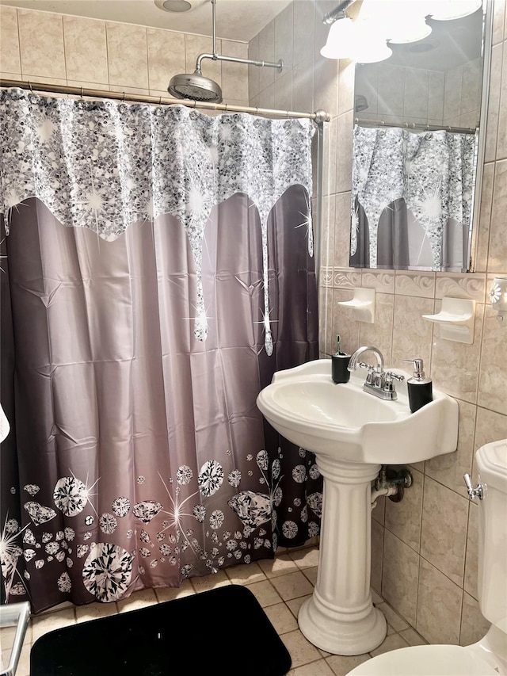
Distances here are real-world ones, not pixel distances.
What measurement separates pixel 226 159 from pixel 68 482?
134cm

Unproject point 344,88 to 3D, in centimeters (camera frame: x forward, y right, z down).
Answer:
(194, 35, -96)

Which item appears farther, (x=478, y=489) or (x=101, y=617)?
(x=101, y=617)

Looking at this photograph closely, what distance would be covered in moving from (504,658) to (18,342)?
1682 mm

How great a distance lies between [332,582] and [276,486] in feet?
1.65

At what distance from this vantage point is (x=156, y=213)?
6.00 ft

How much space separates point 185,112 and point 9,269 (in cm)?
82

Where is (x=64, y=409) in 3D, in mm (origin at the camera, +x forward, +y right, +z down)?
(1829, -682, 257)

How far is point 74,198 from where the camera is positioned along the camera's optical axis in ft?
5.67

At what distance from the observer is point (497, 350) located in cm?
138

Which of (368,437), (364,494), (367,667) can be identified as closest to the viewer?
(367,667)

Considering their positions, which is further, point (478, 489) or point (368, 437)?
point (368, 437)

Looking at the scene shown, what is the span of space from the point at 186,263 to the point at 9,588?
1.36m

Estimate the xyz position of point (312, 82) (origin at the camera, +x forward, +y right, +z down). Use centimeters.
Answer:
(216, 25, -109)

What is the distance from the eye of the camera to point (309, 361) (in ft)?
7.09

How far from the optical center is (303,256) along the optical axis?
6.95ft

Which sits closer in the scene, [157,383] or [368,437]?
[368,437]

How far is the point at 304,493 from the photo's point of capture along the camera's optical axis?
7.33ft

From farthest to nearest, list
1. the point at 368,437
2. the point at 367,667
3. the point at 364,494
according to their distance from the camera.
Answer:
the point at 364,494
the point at 368,437
the point at 367,667

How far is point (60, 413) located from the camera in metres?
1.83

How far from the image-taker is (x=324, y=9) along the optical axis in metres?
2.03

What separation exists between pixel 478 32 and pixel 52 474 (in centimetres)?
195

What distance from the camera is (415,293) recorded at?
65.7 inches
